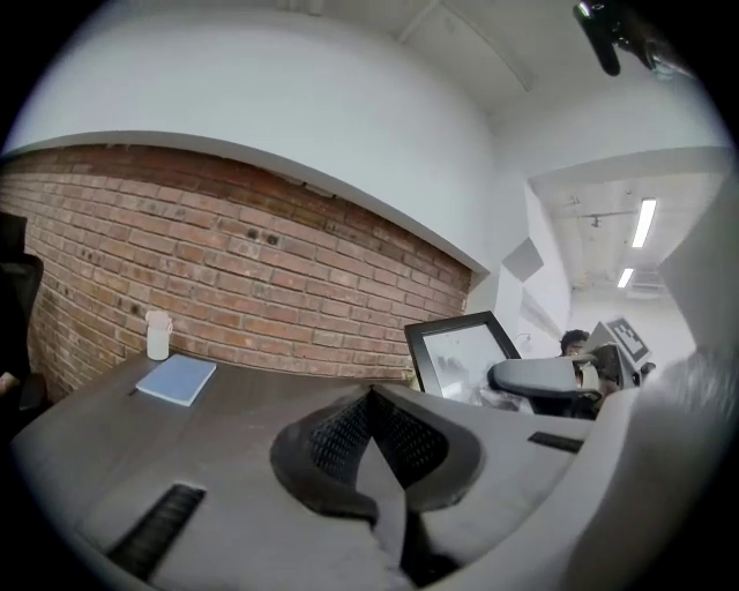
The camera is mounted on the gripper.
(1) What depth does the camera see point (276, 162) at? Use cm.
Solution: 43.1cm
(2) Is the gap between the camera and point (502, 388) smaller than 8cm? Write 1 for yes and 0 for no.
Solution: 0
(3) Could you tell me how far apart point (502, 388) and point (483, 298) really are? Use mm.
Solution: 947mm
